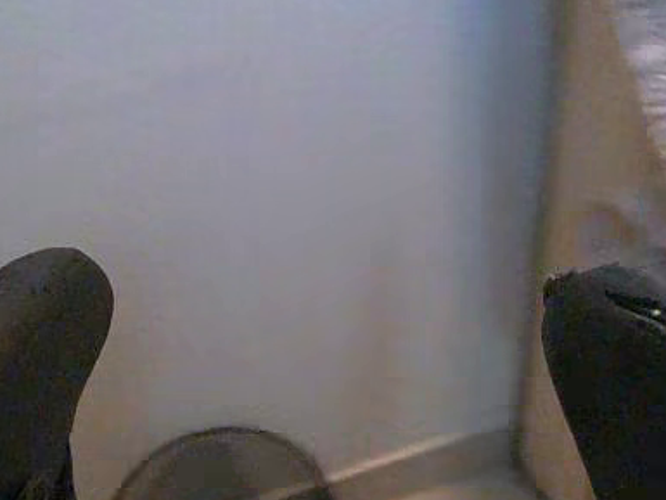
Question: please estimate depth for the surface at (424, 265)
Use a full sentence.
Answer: The camera sees the surface at (424, 265) at a depth of 841 mm.

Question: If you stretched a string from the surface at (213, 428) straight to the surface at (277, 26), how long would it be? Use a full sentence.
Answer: The surface at (213, 428) and the surface at (277, 26) are 468 mm apart.

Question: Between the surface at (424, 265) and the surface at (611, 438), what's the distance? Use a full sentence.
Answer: The surface at (424, 265) and the surface at (611, 438) are 757 mm apart.

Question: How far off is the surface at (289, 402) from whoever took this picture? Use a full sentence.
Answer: Relative to the camera, the surface at (289, 402) sits at a depth of 860 mm.

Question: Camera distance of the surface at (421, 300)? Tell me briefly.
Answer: The depth at the surface at (421, 300) is 858 mm.

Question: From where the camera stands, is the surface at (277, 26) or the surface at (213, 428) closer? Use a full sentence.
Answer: Looking at the surface at (277, 26) and the surface at (213, 428), what sits nearer the lens is the surface at (277, 26).

